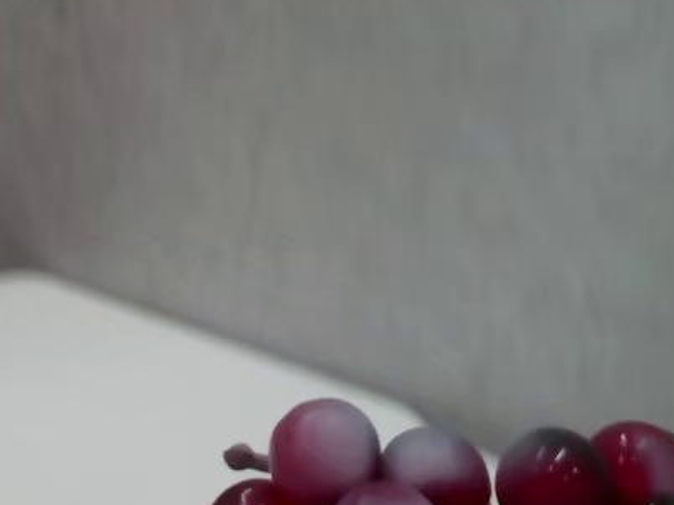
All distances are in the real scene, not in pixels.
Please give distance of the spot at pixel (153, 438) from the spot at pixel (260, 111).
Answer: The segment joining the spot at pixel (153, 438) and the spot at pixel (260, 111) has a length of 24 cm.
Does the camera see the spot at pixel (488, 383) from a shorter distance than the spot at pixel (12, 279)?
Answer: yes
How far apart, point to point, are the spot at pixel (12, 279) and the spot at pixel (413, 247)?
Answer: Going straight from the spot at pixel (12, 279) to the spot at pixel (413, 247) covers 42 cm.
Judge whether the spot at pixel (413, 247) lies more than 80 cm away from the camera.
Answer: no
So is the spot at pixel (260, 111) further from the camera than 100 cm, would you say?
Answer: no
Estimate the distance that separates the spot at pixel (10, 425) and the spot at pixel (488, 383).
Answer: A straight line from the spot at pixel (10, 425) to the spot at pixel (488, 383) would be 30 cm long.
